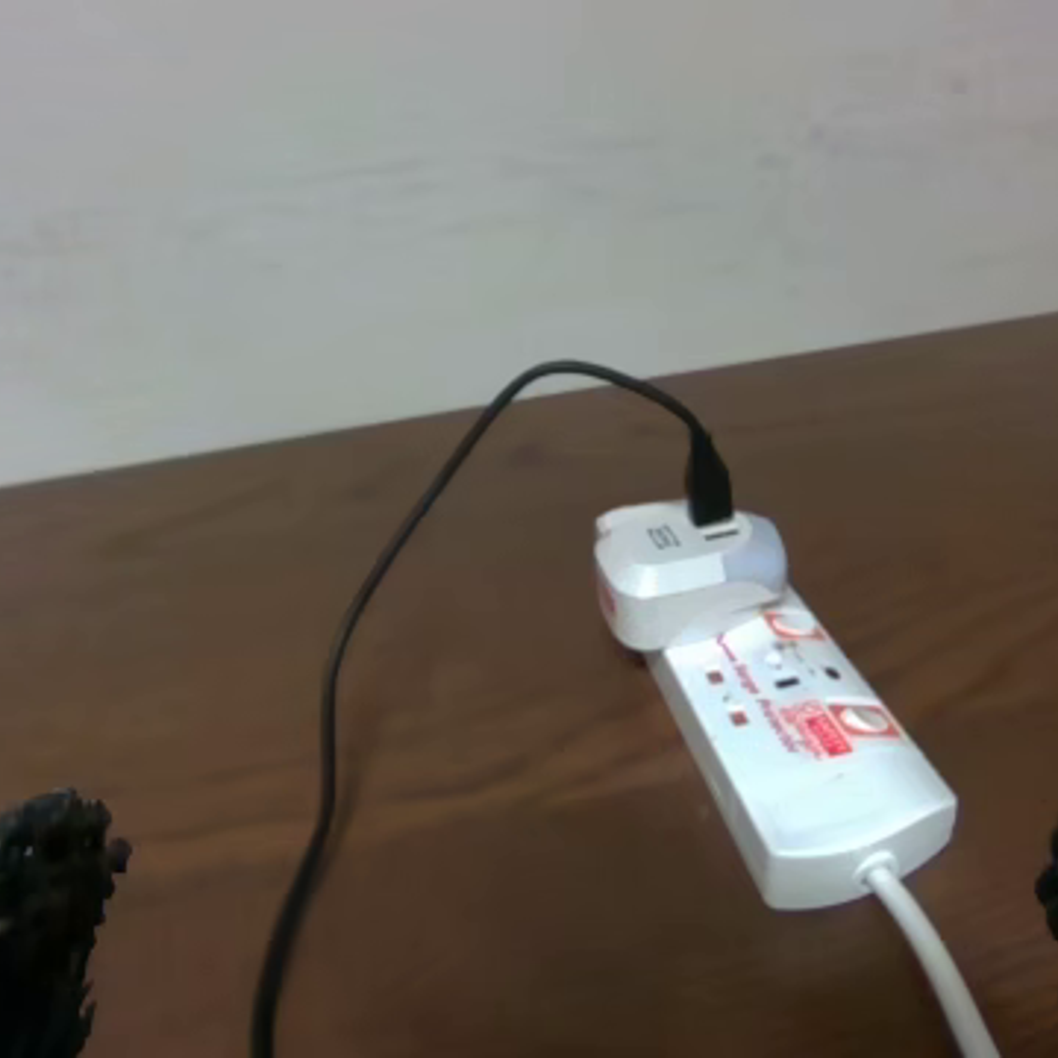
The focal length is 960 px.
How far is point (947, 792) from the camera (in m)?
0.281
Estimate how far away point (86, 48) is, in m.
0.486
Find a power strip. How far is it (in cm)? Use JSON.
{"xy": [836, 797], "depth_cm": 28.1}
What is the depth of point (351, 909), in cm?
29.2
